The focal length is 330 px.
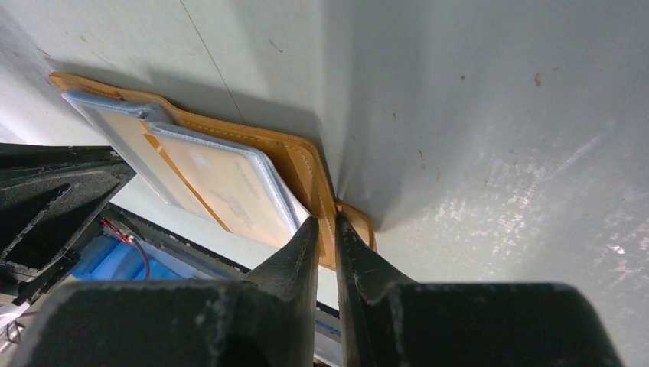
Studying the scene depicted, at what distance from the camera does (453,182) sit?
9.6 centimetres

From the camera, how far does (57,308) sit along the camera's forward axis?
1.32 inches

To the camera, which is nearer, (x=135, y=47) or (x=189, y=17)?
(x=189, y=17)

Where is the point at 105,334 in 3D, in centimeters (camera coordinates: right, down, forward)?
(-2.1, 1.5, 3.2)

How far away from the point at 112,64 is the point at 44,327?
0.137m

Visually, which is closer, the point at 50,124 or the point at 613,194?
the point at 613,194

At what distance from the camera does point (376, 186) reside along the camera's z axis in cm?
11.6

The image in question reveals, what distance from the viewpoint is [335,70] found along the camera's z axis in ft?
0.276

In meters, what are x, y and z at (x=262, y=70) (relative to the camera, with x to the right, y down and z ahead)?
(-0.019, -0.034, 0.097)

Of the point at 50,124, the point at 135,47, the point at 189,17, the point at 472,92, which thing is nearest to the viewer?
the point at 472,92

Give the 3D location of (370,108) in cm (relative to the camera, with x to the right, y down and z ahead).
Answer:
(1.2, -2.1, 8.9)

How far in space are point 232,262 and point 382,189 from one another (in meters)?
0.282

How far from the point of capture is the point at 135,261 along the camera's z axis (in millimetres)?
721

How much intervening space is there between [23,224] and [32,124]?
0.159m

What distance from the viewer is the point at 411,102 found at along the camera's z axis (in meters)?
0.081

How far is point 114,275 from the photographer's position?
71.0 centimetres

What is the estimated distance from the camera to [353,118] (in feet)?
0.312

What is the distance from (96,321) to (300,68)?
7.4cm

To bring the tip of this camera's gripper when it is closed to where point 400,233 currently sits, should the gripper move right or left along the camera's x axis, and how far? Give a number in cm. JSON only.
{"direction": "right", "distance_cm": 3.1}

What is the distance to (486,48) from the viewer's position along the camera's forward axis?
63mm

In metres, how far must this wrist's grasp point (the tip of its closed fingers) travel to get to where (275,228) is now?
0.026

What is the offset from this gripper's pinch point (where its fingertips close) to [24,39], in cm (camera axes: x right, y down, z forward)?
(-14.6, -8.8, 0.9)

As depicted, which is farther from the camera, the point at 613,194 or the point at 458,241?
the point at 458,241

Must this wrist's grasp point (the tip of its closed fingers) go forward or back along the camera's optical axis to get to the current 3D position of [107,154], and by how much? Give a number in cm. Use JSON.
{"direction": "forward", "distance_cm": 5.7}

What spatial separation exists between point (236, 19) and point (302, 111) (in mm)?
31

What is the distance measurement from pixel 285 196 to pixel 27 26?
140mm

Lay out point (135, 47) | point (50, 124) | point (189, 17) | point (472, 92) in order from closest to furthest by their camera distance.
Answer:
point (472, 92), point (189, 17), point (135, 47), point (50, 124)
